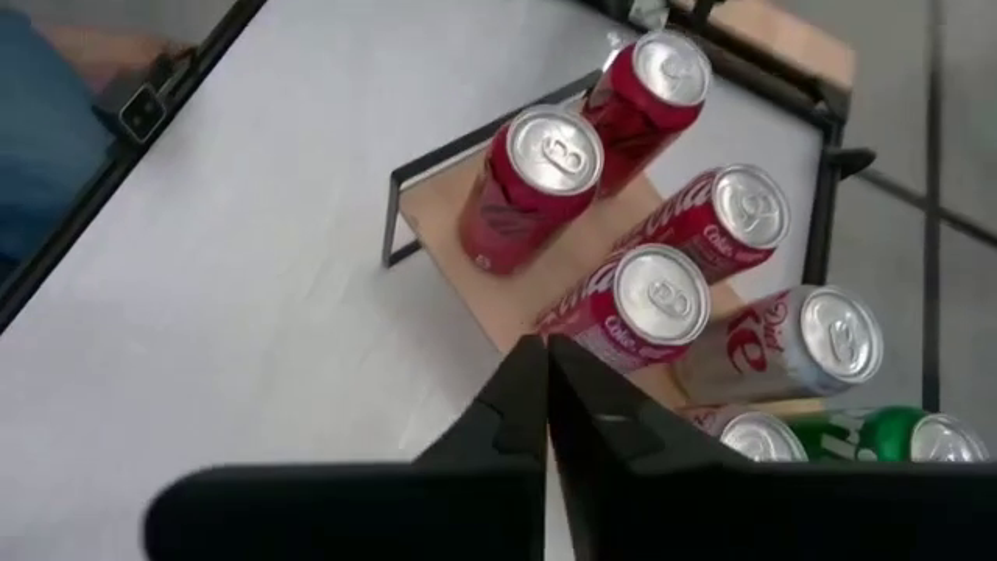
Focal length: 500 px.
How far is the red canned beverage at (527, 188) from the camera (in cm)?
27.3
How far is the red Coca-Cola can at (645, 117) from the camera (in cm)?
32.6
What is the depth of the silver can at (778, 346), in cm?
29.6
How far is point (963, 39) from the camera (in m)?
2.296
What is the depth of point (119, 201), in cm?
46.7
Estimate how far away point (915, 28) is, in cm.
223.1
